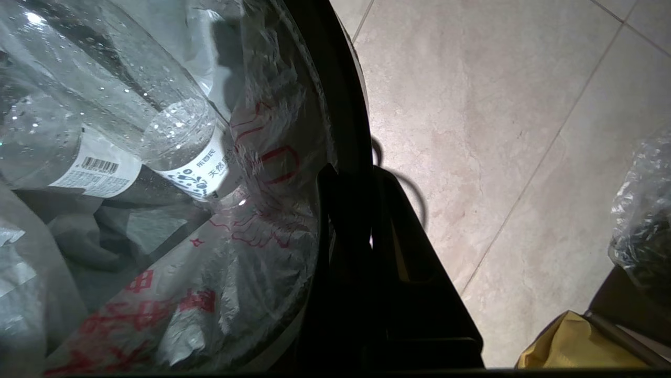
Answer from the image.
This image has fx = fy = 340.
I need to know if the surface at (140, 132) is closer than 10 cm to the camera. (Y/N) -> N.
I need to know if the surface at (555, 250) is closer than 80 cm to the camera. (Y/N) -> Y.
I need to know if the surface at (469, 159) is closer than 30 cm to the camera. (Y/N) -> N.
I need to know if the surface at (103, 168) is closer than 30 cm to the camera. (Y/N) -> Y.
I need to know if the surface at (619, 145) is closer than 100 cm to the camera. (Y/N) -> Y.
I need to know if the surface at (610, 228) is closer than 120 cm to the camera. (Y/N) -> Y.
